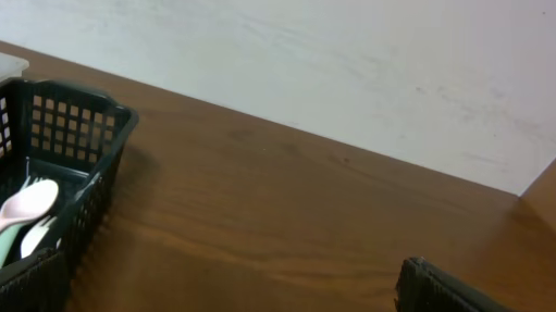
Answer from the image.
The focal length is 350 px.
Out of the white spoon at (31, 202) and the black basket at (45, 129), the TCP is closer to the white spoon.
